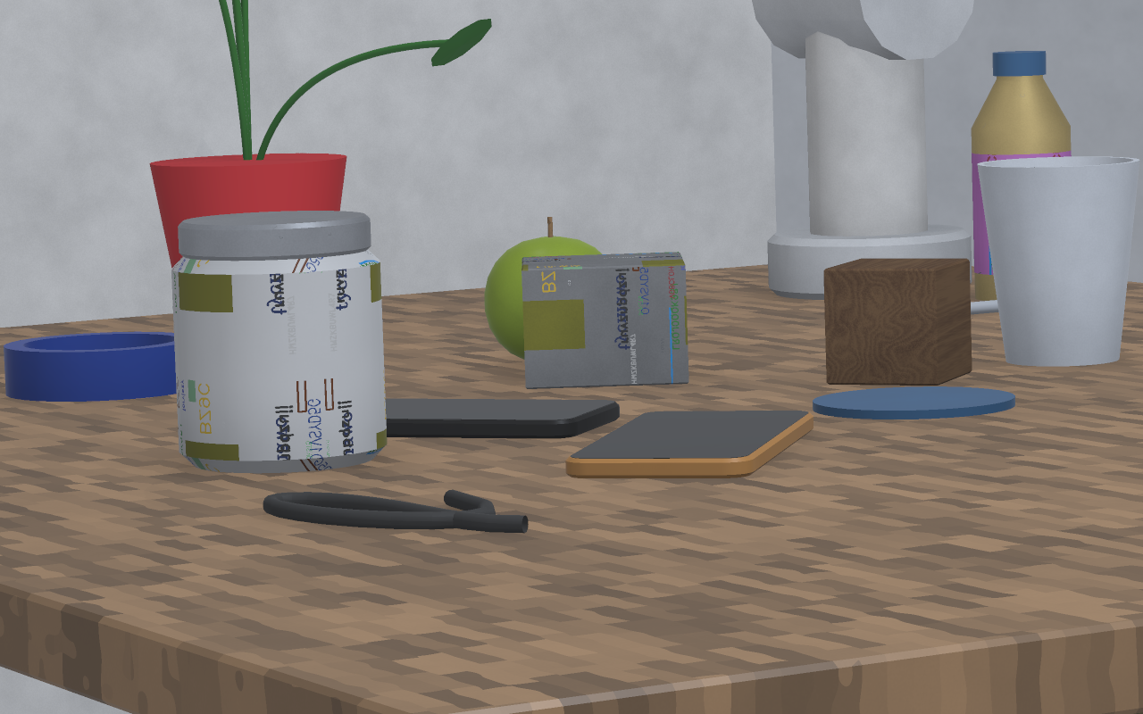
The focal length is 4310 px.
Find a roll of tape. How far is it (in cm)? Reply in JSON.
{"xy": [91, 367], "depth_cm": 207.4}
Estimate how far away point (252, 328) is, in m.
1.776
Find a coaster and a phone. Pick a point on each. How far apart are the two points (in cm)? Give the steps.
Coaster: pixel (913, 402), depth ≈ 192.4 cm
Phone: pixel (691, 444), depth ≈ 176.9 cm
Gap across the image ≈ 10.5 cm
Depth gap = 192.4 - 176.9 = 15.5 cm
Distance = sqrt(gap across the image^2 + depth gap^2) = sqrt(10.5^2 + 15.5^2) = 18.7 cm
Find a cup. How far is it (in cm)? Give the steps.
Position in the image: (1060, 254)
Edge pixels: (992, 263), (1128, 259)
Apparent size = sqrt((1128 - 992)^2 + (263 - 259)^2) = 136 px
True size ≈ 6.6 cm
Distance = focal length * true size / apparent size = 4310 * 6.6 / 136 = 209.2 cm
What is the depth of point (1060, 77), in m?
5.650
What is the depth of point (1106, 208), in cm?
207.6
